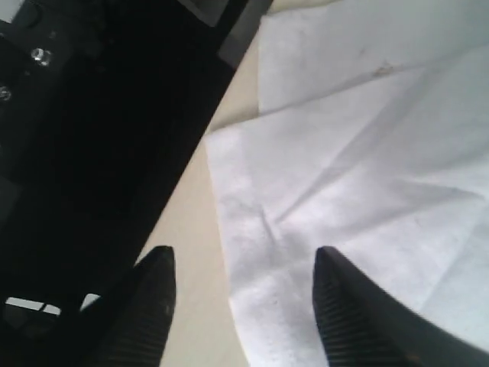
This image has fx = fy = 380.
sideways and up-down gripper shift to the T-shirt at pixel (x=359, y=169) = right 51 mm, up 15 mm
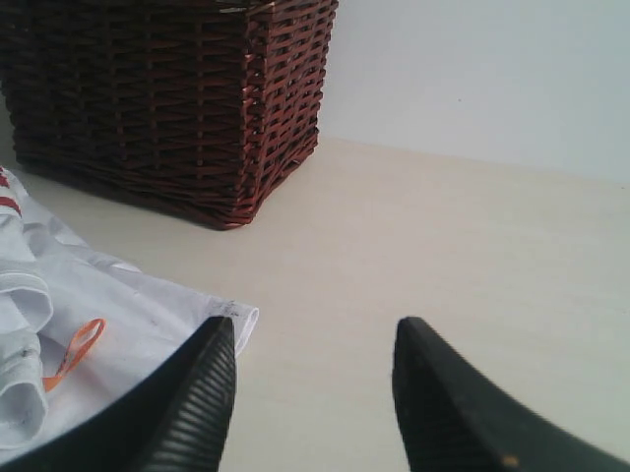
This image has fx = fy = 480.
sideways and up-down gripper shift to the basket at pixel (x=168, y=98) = left 117 mm, up 22 mm
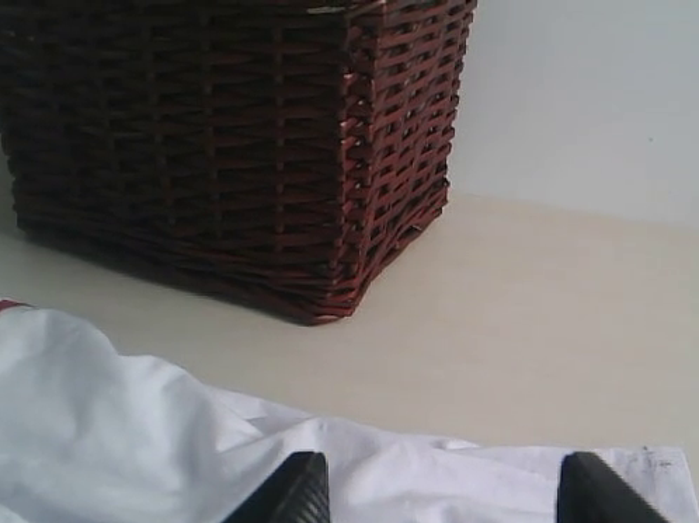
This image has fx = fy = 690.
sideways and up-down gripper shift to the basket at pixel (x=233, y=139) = left 118 mm, up 23 mm
